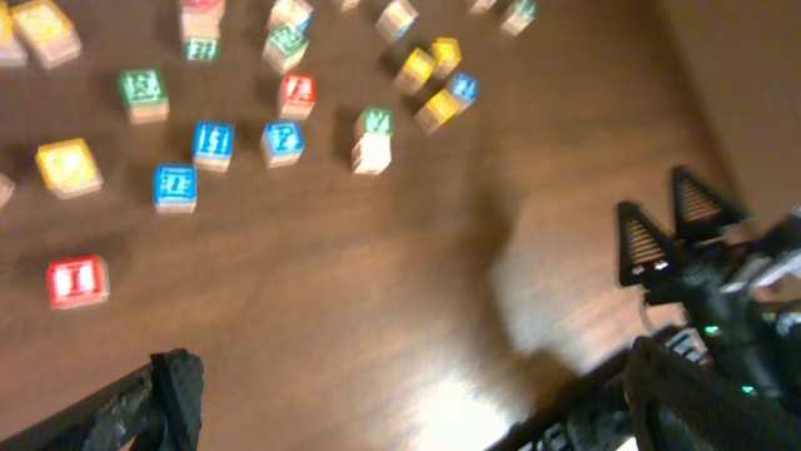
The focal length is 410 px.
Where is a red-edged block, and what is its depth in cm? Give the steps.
Position in the image: (76, 274)
Edge pixels: (73, 258), (81, 305)
Span in pixels = sqrt((81 - 73)**2 + (305 - 258)**2) = 48 px
Actual span ~ 3.7 cm
Depth = focal length * actual span / span in pixels = 410 * 3.7 / 48 = 31.6 cm
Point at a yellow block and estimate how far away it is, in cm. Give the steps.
Position in the image: (65, 160)
Edge pixels: (58, 143), (75, 186)
Span in pixels = sqrt((75 - 58)**2 + (186 - 143)**2) = 46 px
Actual span ~ 3.6 cm
Depth = focal length * actual span / span in pixels = 410 * 3.6 / 46 = 32.1 cm
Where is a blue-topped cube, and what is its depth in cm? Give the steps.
Position in the image: (177, 176)
Edge pixels: (175, 164), (175, 212)
Span in pixels = 212 - 164 = 48 px
Actual span ~ 4.1 cm
Depth = focal length * actual span / span in pixels = 410 * 4.1 / 48 = 35.0 cm
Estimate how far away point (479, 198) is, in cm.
52.3
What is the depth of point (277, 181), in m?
0.414
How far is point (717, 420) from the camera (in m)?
0.065
